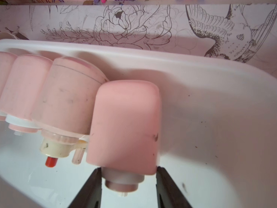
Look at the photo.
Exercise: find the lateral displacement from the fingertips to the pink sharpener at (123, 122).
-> 0.5 centimeters to the left
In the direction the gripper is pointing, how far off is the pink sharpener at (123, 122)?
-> 0.8 centimeters
